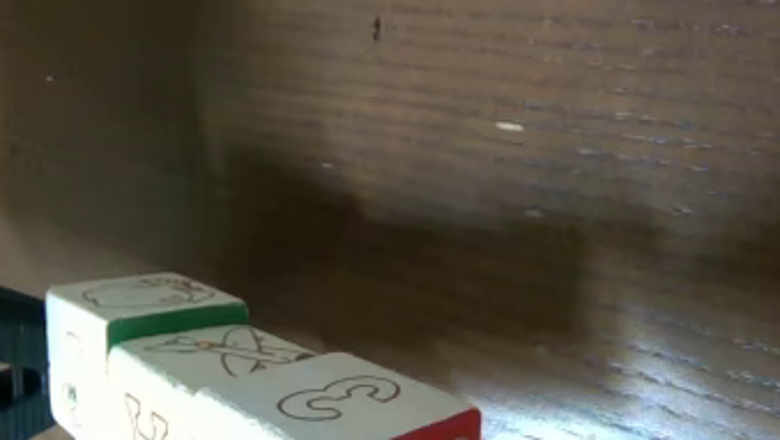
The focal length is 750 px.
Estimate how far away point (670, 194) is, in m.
0.131
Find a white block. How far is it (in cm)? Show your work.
Pixel: (109, 312)
Edge pixels: (52, 403), (177, 275)
Apparent size = √((177 - 52)² + (403 - 275)²) = 179 px
Physical size ≈ 3.5 cm
Distance from the camera = focal length · physical size / apparent size = 750 · 3.5 / 179 = 14.7 cm
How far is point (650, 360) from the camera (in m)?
0.135
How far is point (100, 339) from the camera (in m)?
0.131
